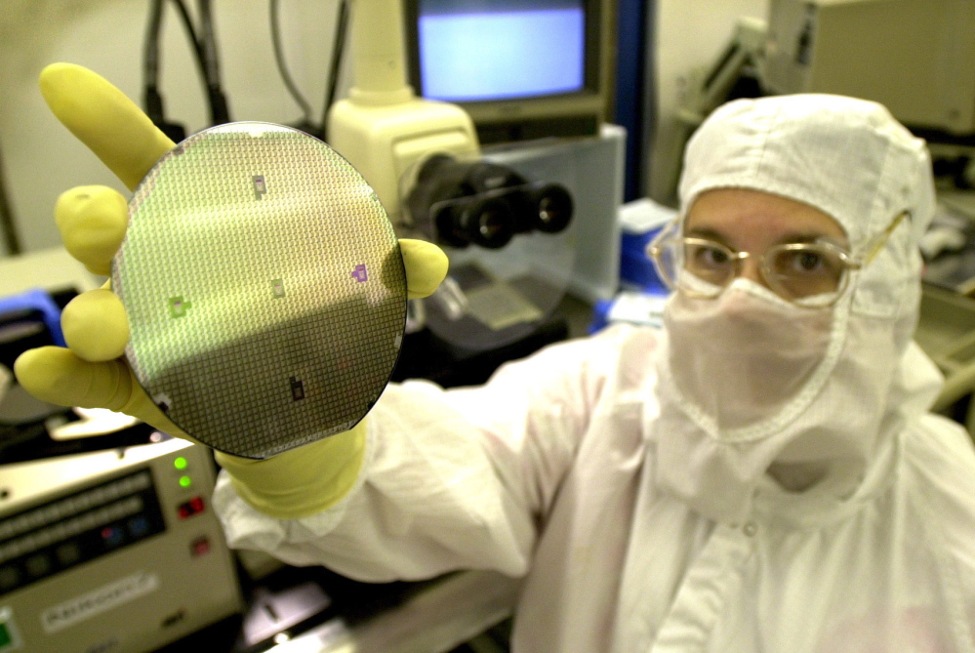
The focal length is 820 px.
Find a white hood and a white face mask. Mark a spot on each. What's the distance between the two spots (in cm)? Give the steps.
White hood: at (864, 320), depth: about 59.5 cm
White face mask: at (742, 352), depth: about 58.8 cm
Gap in the image plane: about 9.4 cm
Depth gap = 59.5 - 58.8 = 0.7 cm
Total distance = sqrt(gap in the image plane^2 + depth gap^2) = sqrt(9.4^2 + 0.7^2) = 9.4 cm
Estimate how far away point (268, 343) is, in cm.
34.8
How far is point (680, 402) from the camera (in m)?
0.616
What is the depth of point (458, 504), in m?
0.578
